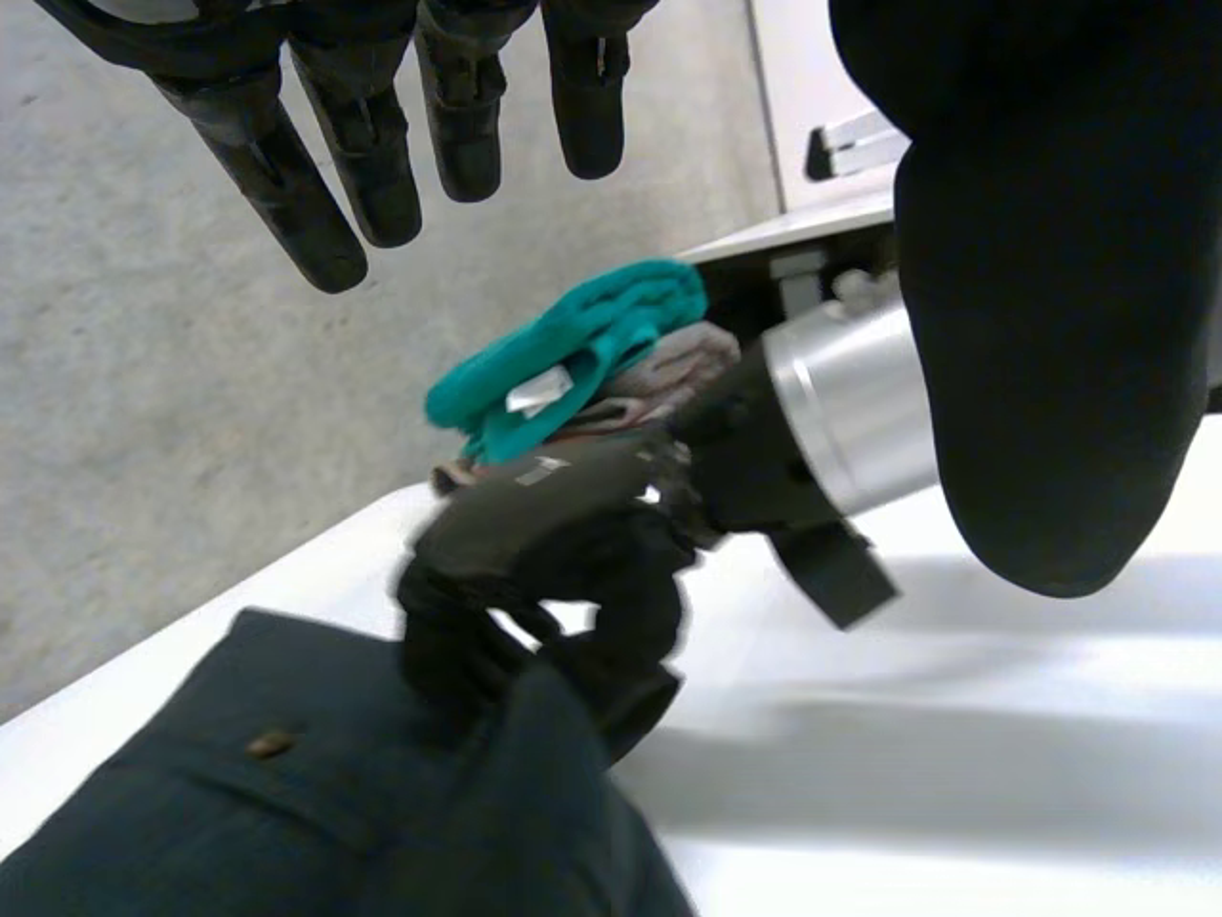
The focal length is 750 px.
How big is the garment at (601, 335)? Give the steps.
Real span ≈ 23.0 cm
Edge pixels: (463, 428), (696, 273)
Span in pixels = √((696 − 463)² + (428 − 273)²) = 280 px
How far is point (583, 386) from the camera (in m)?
0.539
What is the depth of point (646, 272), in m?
0.582
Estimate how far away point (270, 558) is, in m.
0.763
